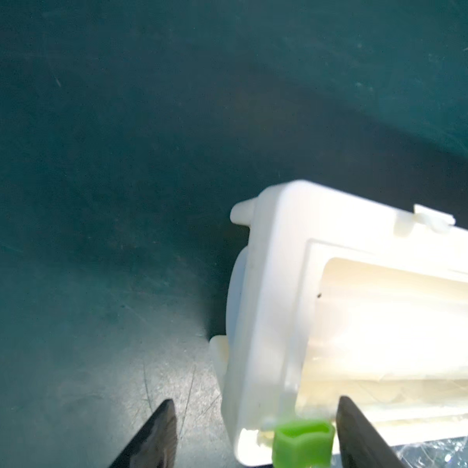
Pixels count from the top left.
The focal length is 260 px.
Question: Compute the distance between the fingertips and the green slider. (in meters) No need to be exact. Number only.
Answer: 0.02

